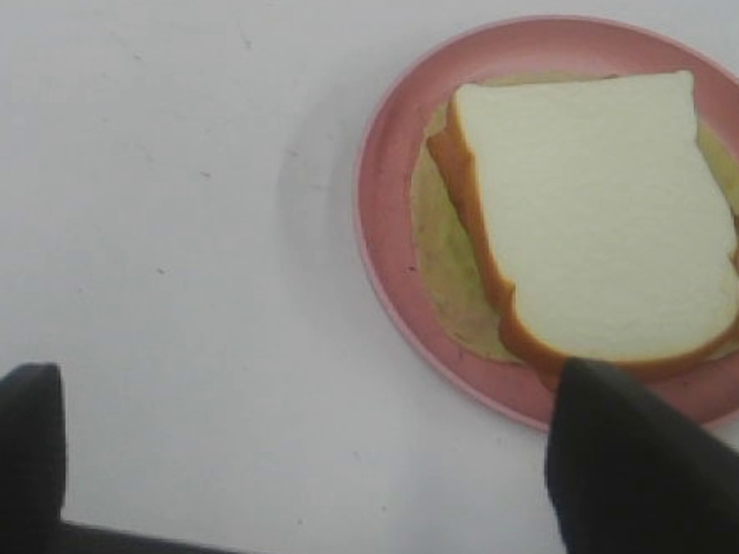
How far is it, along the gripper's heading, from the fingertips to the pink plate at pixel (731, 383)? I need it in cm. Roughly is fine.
19

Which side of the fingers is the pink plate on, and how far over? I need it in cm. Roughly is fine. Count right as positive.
17

